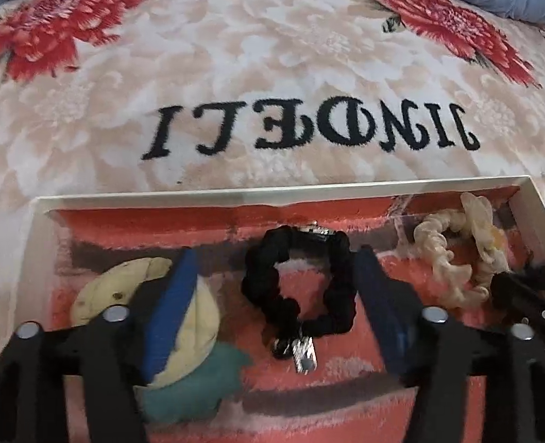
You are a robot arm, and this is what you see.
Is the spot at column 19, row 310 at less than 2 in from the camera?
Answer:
no
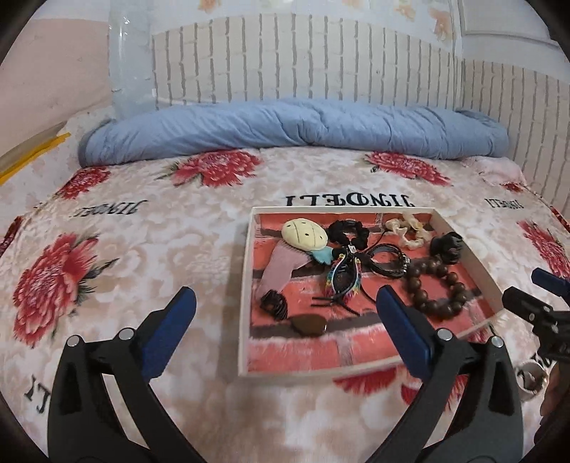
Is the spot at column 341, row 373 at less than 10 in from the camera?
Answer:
yes
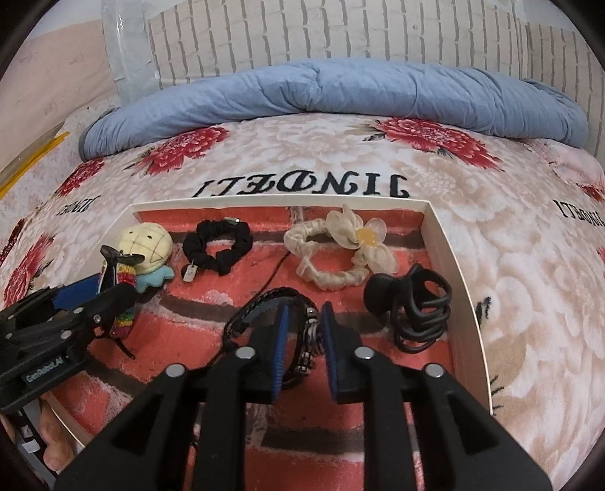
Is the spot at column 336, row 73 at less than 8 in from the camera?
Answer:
no
